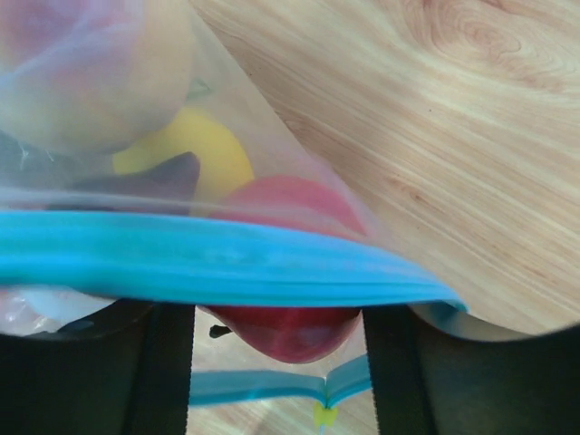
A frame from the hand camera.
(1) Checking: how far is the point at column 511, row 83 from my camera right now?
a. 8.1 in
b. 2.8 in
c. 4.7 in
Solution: a
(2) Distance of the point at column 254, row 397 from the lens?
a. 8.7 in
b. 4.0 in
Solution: a
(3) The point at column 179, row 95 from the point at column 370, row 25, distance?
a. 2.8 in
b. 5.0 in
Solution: b
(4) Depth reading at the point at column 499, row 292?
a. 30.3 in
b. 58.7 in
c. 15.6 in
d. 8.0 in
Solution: d
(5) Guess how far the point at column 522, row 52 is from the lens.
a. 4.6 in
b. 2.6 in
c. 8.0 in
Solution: c
